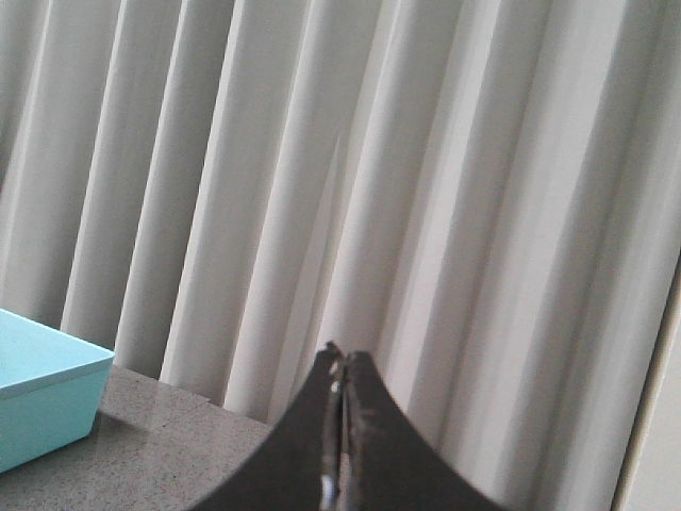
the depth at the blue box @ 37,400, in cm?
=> 53.4 cm
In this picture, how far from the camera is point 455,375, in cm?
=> 72.8 cm
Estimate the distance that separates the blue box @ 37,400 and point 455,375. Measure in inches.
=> 19.9 in
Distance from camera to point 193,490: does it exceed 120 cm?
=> No
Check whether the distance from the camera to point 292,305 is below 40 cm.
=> No
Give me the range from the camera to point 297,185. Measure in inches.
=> 29.3 in
